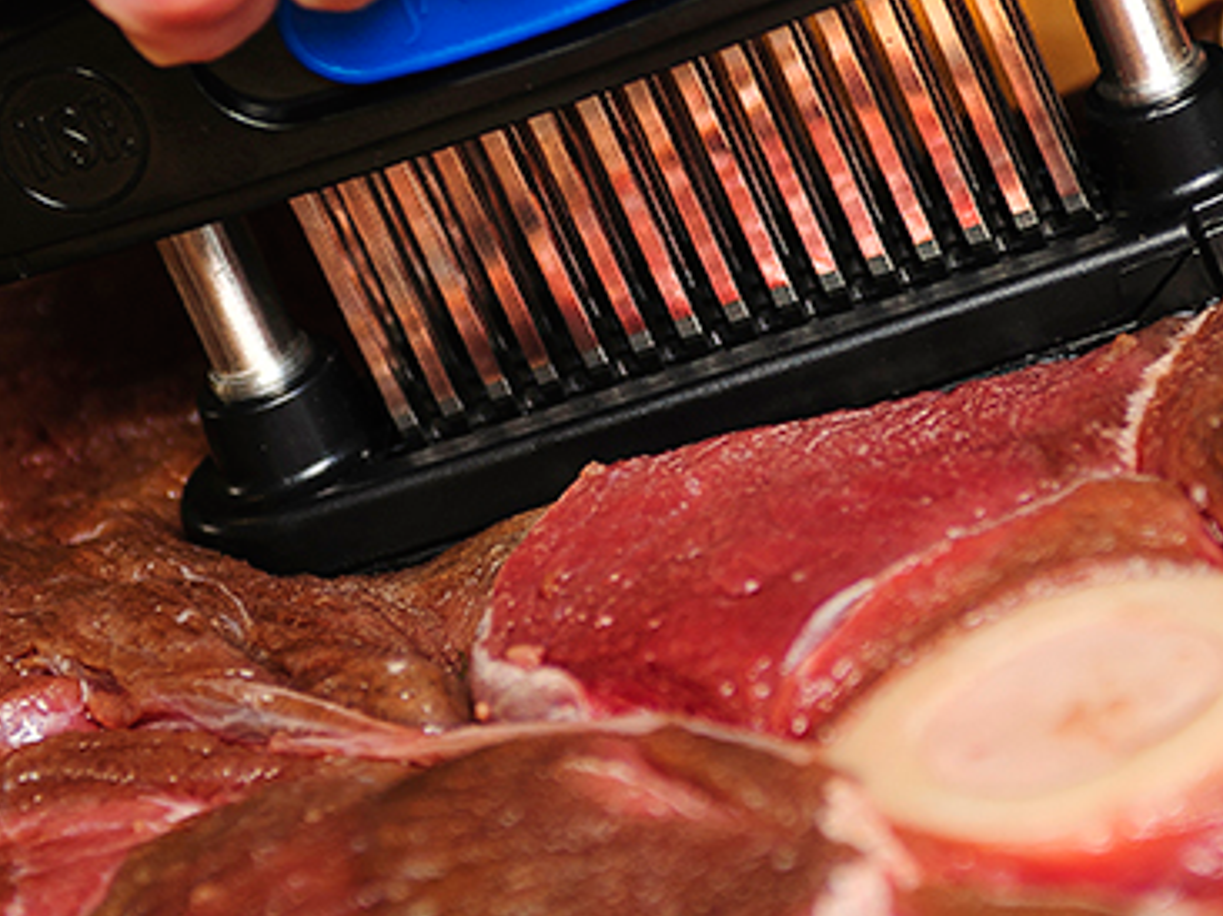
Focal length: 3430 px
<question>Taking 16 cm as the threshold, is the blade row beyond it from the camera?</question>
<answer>Yes</answer>
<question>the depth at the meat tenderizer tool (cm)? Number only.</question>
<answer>34.5</answer>
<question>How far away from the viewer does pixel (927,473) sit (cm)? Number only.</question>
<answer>34.9</answer>
